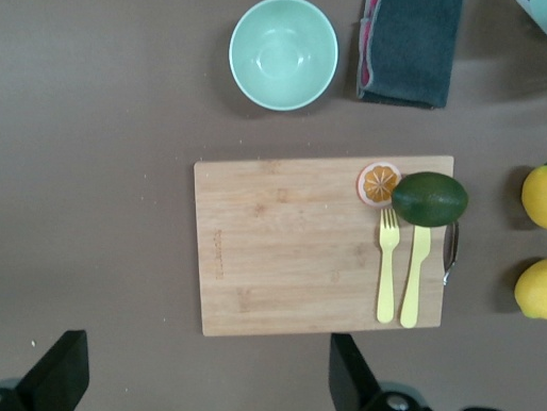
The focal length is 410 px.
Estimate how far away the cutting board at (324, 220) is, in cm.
57.2
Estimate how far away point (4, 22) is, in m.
0.491
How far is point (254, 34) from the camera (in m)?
0.474
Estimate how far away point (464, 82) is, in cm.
51.4
